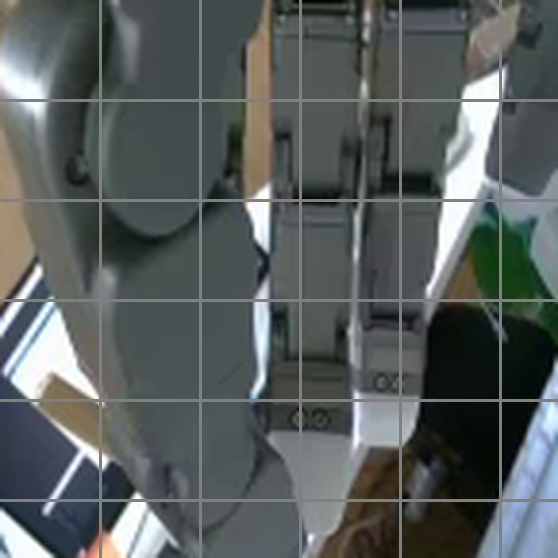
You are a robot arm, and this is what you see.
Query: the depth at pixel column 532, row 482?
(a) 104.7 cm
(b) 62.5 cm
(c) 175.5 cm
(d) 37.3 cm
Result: (d)
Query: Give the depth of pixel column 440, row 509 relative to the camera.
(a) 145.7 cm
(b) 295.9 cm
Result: (a)
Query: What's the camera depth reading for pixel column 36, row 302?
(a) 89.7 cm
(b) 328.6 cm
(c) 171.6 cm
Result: (a)
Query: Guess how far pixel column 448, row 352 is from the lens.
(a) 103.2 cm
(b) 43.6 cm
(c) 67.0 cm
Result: (a)
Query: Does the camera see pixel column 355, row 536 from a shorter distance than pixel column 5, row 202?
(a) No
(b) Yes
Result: (b)
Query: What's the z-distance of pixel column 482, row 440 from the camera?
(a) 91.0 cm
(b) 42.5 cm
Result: (a)
